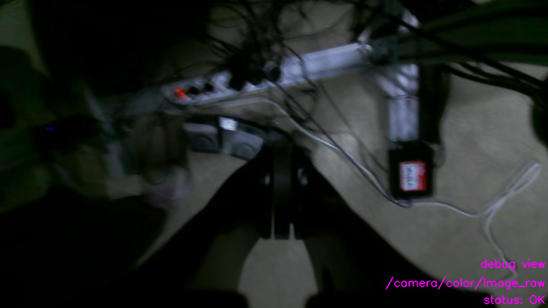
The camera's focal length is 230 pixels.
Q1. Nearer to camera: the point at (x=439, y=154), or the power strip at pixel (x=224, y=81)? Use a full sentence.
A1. In the depth comparison of the point at (x=439, y=154) and the power strip at pixel (x=224, y=81), the closer one is the power strip at pixel (x=224, y=81).

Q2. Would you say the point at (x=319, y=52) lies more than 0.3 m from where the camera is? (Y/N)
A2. Y

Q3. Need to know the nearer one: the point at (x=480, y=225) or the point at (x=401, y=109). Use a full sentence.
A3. Of the point at (x=480, y=225) and the point at (x=401, y=109), the camera is closer to the point at (x=401, y=109).

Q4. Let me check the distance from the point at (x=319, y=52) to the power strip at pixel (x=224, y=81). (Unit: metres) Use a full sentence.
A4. The distance separating the point at (x=319, y=52) and the power strip at pixel (x=224, y=81) is roughly 0.232 m.

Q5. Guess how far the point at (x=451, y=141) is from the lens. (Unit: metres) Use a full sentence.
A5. Looking through the camera, the point at (x=451, y=141) is about 0.672 m away.

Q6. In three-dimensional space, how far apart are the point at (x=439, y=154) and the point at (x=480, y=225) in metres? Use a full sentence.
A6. From the point at (x=439, y=154) to the point at (x=480, y=225) it is 0.301 m.

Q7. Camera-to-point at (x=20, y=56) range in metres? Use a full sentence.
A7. The camera sees the point at (x=20, y=56) at a depth of 0.659 m.

